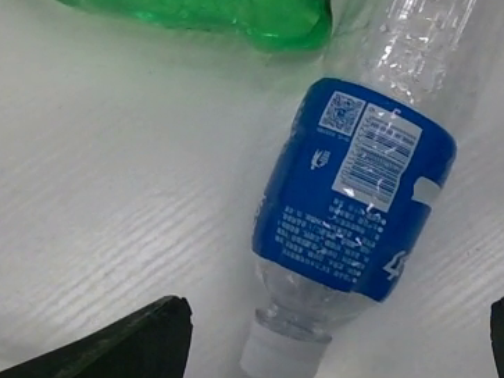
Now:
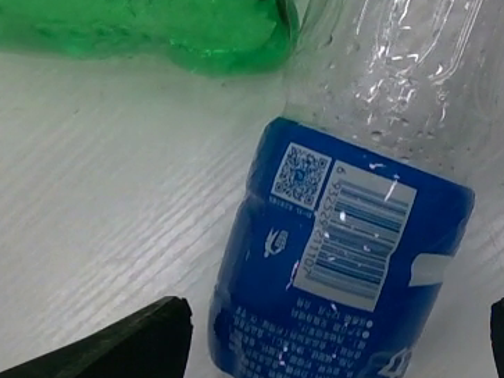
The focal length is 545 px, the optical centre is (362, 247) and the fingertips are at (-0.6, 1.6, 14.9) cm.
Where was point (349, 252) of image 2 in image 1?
[373, 167]
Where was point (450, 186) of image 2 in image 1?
[443, 132]
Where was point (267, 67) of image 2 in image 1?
[311, 47]
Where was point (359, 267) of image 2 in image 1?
[379, 178]
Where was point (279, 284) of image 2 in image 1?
[321, 187]
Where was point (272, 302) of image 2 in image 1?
[315, 201]
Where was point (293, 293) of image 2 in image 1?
[331, 194]
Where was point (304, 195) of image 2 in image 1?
[344, 126]
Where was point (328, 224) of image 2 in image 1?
[360, 146]
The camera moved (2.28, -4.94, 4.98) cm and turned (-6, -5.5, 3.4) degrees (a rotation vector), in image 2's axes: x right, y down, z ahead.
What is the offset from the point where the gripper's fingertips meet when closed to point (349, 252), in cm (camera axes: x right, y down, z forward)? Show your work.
Same point in image 1: (373, 167)
Lens distortion: small
With the camera's turn undone = (373, 167) rotated by (6, 5.5, -3.4) degrees = (420, 105)
Disparity in y = 105 - 252 = -147 px
Pixels from centre = 105 - 247 = -142 px
Depth = (focal length * move down - pixels from centre * move ahead) / disparity = (545 * (-4.94) - (-142) * 4.98) / (-147) = (-2692.3 - (-707.16)) / (-147) = -1985.14 / (-147) = 13.5 cm
Right of the camera = (x - centre x) * depth / focal length = (349 - 362) * 13.5 / 545 = -0.3 cm
Down from the camera = (y - centre y) * depth / focal length = (252 - 247) * 13.5 / 545 = 0.1 cm
From the fingertips = (right, down, depth) - fingertips = (-0.3, 0.1, 13.5) - (-0.6, 1.6, 14.9) = (0.3, -1.5, -1.4) cm
Would the fingertips close on that exact spot? no
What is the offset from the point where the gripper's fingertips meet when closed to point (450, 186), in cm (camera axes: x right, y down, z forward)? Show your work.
Same point in image 1: (443, 132)
Lens distortion: small
With the camera's turn undone = (443, 132) rotated by (6, 5.5, -3.4) degrees = (492, 61)
Disparity in y = 61 - 186 = -125 px
Pixels from centre = 61 - 247 = -186 px
Depth = (focal length * move down - pixels from centre * move ahead) / disparity = (545 * (-4.94) - (-186) * 4.98) / (-125) = (-2692.3 - (-926.28)) / (-125) = -1766.02 / (-125) = 14.1 cm
Right of the camera = (x - centre x) * depth / focal length = (450 - 362) * 14.1 / 545 = 2.3 cm
Down from the camera = (y - centre y) * depth / focal length = (186 - 247) * 14.1 / 545 = -1.6 cm
From the fingertips = (right, down, depth) - fingertips = (2.3, -1.6, 14.1) - (-0.6, 1.6, 14.9) = (2.9, -3.2, -0.8) cm
Would the fingertips close on that exact spot? no
